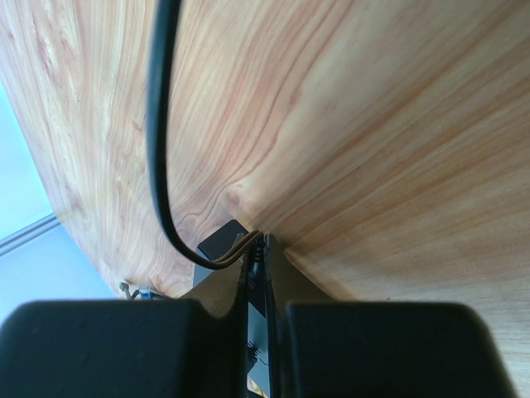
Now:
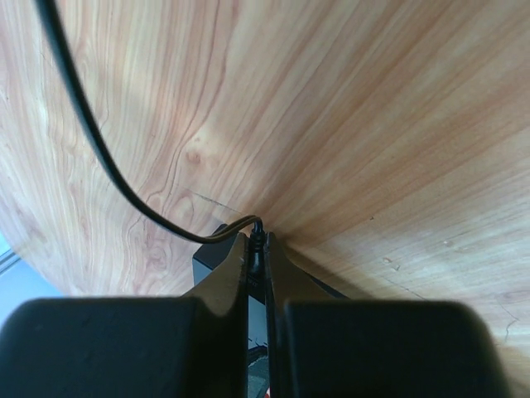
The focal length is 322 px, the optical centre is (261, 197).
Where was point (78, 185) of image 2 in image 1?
[124, 184]
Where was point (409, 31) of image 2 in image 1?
[448, 165]
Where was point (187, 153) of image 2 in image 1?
[228, 193]
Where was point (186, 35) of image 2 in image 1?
[246, 104]
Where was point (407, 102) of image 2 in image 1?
[437, 218]
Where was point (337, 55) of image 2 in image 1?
[379, 162]
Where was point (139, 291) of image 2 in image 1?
[161, 285]
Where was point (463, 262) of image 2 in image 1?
hidden
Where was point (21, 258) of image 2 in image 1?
[60, 223]
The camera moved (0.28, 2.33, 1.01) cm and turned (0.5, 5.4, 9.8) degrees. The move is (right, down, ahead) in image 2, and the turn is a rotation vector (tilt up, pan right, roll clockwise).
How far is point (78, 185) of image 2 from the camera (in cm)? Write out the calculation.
Match in image 1: (124, 184)
Lens distortion: small
With the camera's turn undone = (124, 184) rotated by (-0.5, -5.4, -9.8) degrees = (87, 214)
Parallax in y = 214 - 185 = 29 px
Pixels from centre = 214 - 197 = 17 px
Depth = (focal length * move down - pixels from centre * move ahead) / parallax = (322 * 2.33 - 17 * 1.01) / 29 = (750.26 - 17.17) / 29 = 733.09 / 29 = 25.3 cm
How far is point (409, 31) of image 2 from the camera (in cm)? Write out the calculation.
Match in image 1: (448, 165)
Lens distortion: small
With the camera's turn undone = (448, 165) rotated by (-0.5, -5.4, -9.8) degrees = (402, 142)
Parallax in y = 142 - 31 = 111 px
Pixels from centre = 142 - 197 = -55 px
Depth = (focal length * move down - pixels from centre * move ahead) / parallax = (322 * 2.33 - (-55) * 1.01) / 111 = (750.26 - (-55.55)) / 111 = 805.81 / 111 = 7.3 cm
